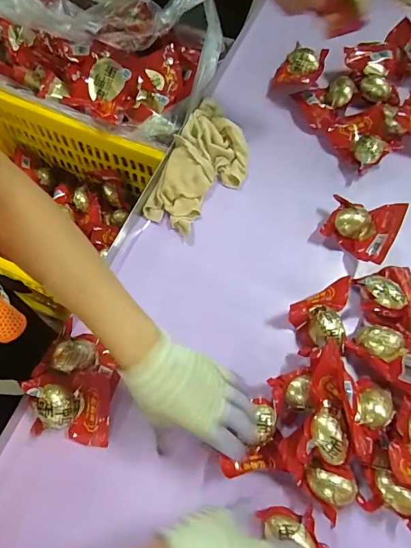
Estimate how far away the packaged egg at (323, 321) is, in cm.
51.5
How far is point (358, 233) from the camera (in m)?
0.542
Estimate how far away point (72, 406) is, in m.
0.459
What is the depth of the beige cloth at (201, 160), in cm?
61.2
